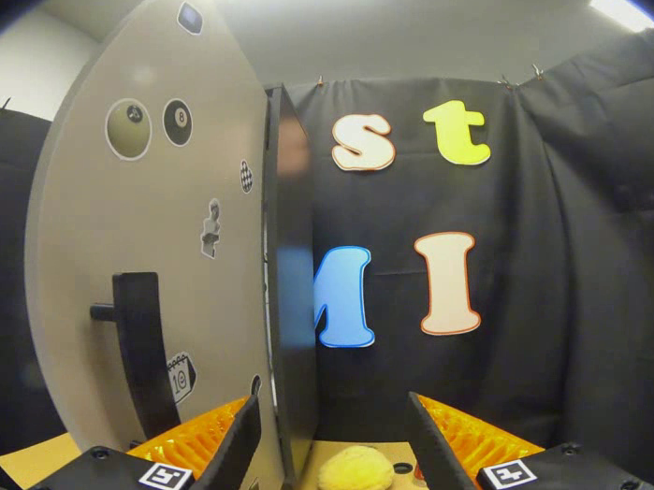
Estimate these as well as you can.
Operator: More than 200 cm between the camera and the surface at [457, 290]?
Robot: no
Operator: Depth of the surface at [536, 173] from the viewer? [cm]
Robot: 64.1 cm
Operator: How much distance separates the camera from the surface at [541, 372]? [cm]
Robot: 55.6 cm
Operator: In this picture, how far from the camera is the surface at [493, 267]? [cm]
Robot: 66.9 cm
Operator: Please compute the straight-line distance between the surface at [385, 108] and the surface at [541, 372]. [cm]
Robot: 91.1 cm
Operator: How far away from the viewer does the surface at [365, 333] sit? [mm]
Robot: 723 mm
